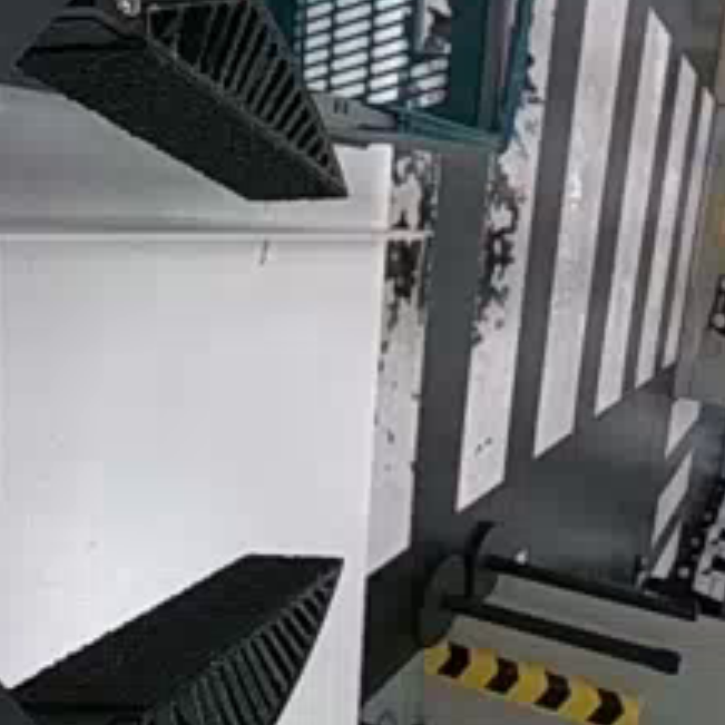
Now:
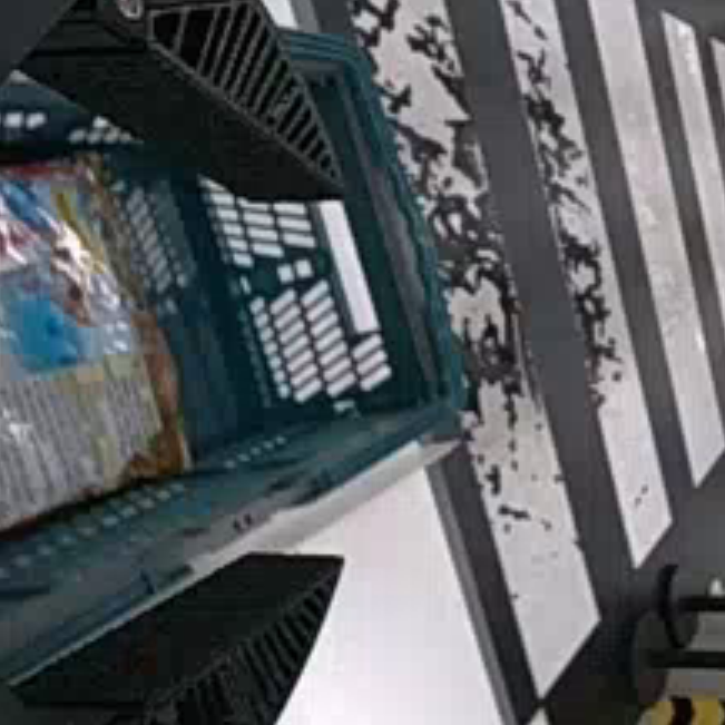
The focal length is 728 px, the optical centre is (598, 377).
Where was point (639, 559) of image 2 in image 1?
[463, 504]
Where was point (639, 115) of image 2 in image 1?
[600, 90]
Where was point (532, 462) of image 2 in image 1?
[398, 369]
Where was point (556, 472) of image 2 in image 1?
[415, 389]
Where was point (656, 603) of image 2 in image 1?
[464, 551]
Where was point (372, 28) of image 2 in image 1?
out of view
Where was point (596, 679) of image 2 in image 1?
[386, 603]
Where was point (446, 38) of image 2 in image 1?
out of view
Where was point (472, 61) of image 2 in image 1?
out of view
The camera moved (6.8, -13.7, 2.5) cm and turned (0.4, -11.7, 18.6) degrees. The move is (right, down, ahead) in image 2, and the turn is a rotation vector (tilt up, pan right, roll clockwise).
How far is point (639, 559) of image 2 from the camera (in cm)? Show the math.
Match in image 1: (463, 504)
Lens distortion: small
With the camera's turn undone = (463, 504) rotated by (-0.4, 11.7, -18.6) degrees = (658, 520)
Parallax in y = 520 − 559 = -39 px
Pixels from centre = 520 − 377 = 143 px
Depth = (focal length × move down − pixels from centre × move ahead) / parallax = (728 × (-13.7) − 143 × 2.5) / (-39) = (-9973.6 − 357.5) / (-39) = -10331.1 / (-39) = 264.9 cm
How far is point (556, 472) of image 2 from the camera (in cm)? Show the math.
Match in image 1: (415, 389)
Lens distortion: small
With the camera's turn undone = (415, 389) rotated by (-0.4, 11.7, -18.6) degrees = (578, 426)
Parallax in y = 426 − 472 = -46 px
Pixels from centre = 426 − 377 = 49 px
Depth = (focal length × move down − pixels from centre × move ahead) / parallax = (728 × (-13.7) − 49 × 2.5) / (-46) = (-9973.6 − 122.5) / (-46) = -10096.1 / (-46) = 219.5 cm
